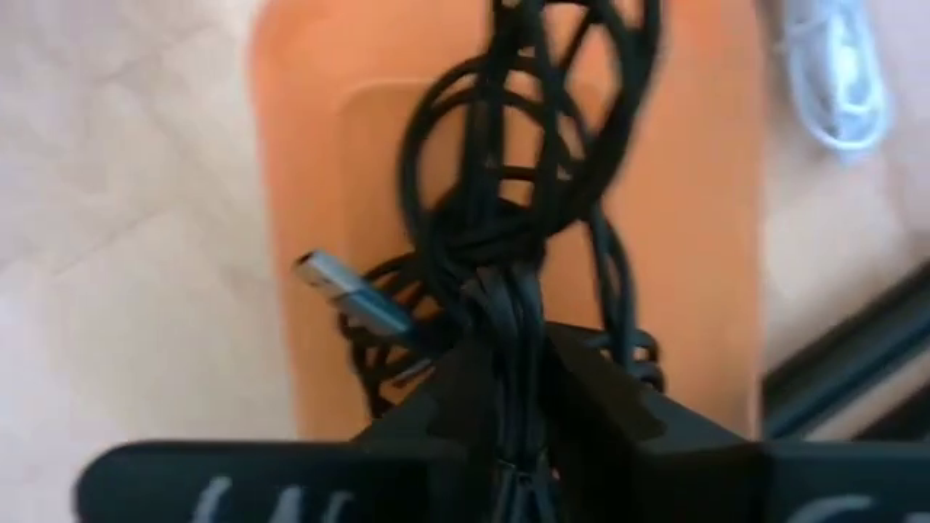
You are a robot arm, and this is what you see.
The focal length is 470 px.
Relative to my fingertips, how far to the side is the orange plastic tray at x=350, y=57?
Roughly 5.1 cm left.
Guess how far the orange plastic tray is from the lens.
I'd estimate 16.2 cm.
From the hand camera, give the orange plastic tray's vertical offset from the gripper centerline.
I'd say 6.6 cm up.
